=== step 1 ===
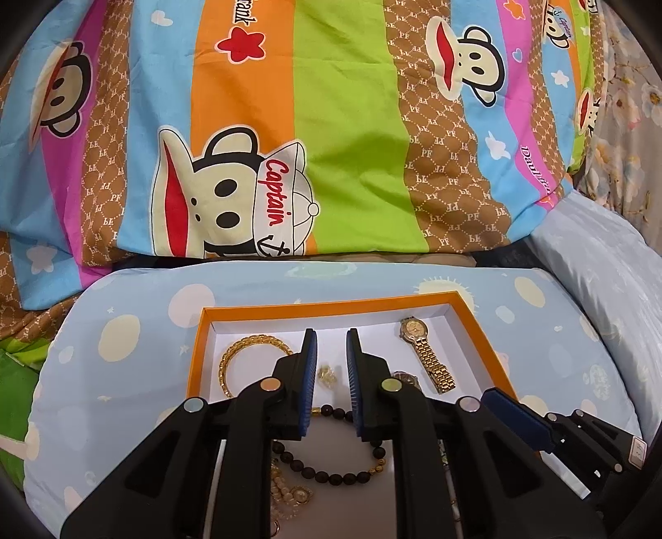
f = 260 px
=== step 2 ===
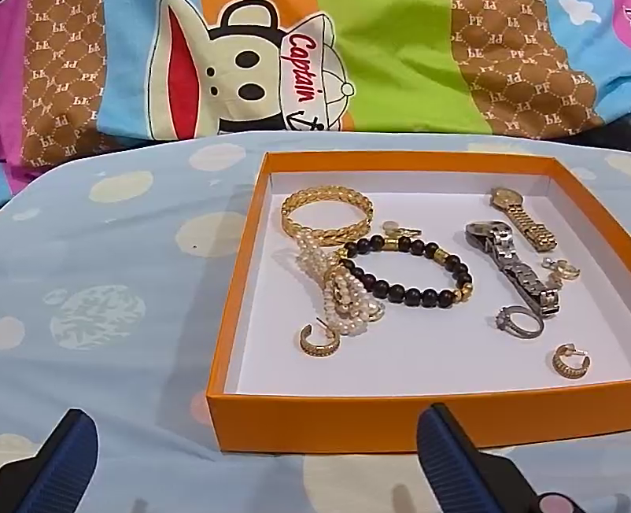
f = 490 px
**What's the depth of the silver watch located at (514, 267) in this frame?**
About 24.7 centimeters.

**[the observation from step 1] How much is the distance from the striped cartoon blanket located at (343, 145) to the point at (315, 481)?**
About 33.3 centimeters.

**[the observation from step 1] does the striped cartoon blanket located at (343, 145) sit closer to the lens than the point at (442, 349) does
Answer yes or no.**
No.

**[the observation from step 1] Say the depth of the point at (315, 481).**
About 11.2 centimeters.

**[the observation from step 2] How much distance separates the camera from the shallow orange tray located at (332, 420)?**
About 15.5 centimeters.

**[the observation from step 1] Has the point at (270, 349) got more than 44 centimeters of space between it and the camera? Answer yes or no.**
No.

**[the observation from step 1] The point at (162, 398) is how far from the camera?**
About 13.8 centimeters.

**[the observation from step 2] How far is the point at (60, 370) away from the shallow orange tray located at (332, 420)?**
About 13.1 centimeters.

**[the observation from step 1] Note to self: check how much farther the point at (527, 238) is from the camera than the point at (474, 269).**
About 4.2 centimeters.

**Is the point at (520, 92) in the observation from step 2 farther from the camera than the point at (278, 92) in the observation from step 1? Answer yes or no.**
Yes.

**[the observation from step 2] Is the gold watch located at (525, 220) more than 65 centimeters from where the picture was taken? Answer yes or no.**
No.

